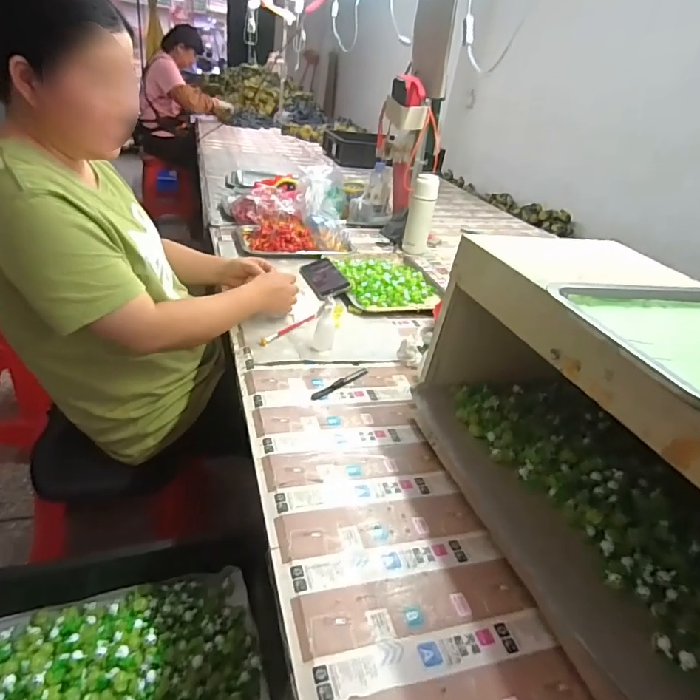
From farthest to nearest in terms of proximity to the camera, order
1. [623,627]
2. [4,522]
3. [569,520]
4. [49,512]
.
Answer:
[4,522] → [49,512] → [569,520] → [623,627]

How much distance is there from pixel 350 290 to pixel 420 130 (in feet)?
1.893

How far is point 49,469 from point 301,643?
66.9 centimetres

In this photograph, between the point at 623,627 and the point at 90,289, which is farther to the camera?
the point at 90,289

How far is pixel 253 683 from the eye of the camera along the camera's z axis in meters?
0.604

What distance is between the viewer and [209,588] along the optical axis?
2.280ft

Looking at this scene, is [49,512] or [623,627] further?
[49,512]

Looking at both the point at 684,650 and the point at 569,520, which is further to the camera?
the point at 569,520

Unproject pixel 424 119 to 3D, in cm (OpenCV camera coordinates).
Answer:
(20.2, -63.3, 126.3)

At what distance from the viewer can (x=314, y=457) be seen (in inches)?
25.39

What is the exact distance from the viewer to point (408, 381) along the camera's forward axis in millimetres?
828

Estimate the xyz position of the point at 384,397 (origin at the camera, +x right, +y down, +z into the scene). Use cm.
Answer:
(5.4, 7.6, 77.8)

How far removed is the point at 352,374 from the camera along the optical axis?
0.815 m

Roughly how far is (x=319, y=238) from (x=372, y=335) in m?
0.409

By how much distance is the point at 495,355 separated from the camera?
796 mm

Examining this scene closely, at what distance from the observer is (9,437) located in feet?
4.735

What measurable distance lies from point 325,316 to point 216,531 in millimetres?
479

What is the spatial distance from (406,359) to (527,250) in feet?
0.898

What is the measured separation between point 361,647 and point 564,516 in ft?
1.004

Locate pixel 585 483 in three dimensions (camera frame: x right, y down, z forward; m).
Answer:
(0.309, 0.175, 0.648)

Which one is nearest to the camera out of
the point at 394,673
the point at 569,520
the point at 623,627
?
the point at 394,673

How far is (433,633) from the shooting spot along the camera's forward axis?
1.567 ft

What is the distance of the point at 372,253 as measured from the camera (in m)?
1.261
